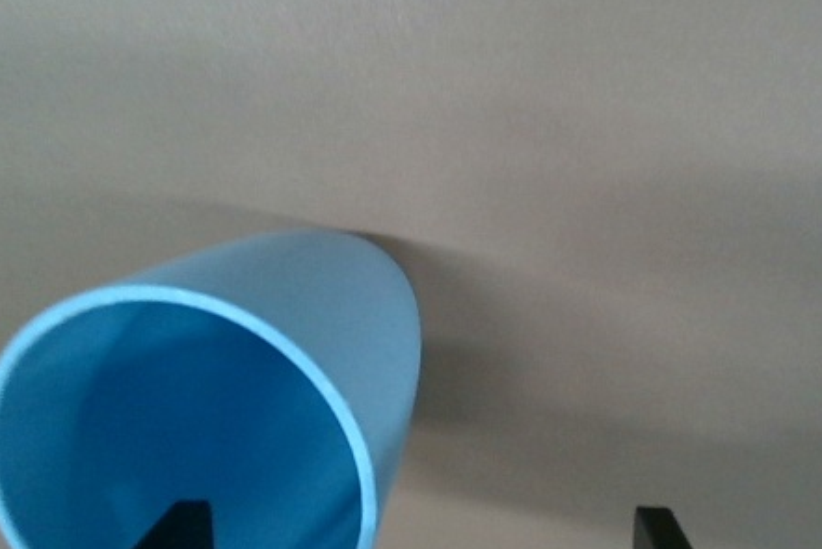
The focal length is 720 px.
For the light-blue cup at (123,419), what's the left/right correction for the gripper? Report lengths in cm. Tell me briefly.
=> Estimate: 7.4 cm left.
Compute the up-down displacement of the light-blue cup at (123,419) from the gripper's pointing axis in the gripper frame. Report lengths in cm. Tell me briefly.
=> Nudge it 2.1 cm up.
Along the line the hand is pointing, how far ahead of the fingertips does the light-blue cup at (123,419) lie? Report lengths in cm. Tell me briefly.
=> Approximately 1.0 cm.
